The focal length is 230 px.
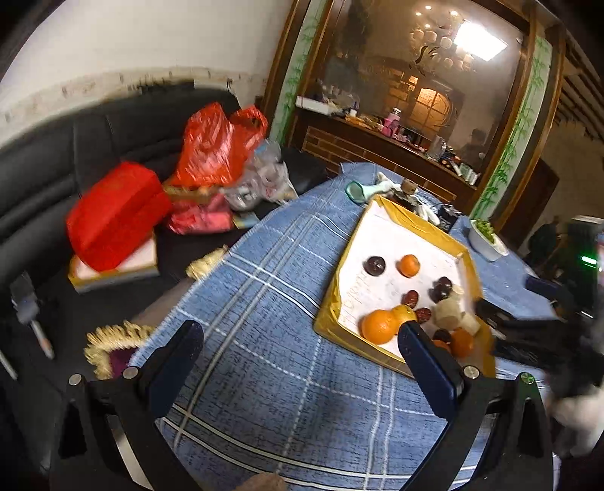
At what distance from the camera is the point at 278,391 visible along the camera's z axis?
0.148 meters

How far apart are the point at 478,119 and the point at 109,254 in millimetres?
1815

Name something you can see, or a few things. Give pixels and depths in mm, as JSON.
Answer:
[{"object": "blue tabletop", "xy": [264, 294], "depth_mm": 208}]

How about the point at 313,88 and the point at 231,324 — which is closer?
the point at 231,324

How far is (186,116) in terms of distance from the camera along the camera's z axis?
84.4 cm

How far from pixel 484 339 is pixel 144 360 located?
1.217ft

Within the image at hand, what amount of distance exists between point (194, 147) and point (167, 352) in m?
0.777

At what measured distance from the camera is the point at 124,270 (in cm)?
49.6

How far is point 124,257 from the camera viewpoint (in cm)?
51.0

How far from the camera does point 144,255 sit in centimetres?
54.5

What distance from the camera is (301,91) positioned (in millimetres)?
1174

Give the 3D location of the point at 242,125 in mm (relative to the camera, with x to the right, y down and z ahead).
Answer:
(-199, -439, 689)

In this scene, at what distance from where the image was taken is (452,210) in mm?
504

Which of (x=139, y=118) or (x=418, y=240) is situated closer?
(x=418, y=240)

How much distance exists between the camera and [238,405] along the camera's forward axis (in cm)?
12.7

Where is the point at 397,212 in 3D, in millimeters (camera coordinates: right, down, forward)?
(185, -79, 412)

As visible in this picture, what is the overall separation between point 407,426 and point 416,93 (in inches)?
60.70

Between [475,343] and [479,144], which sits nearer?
[475,343]
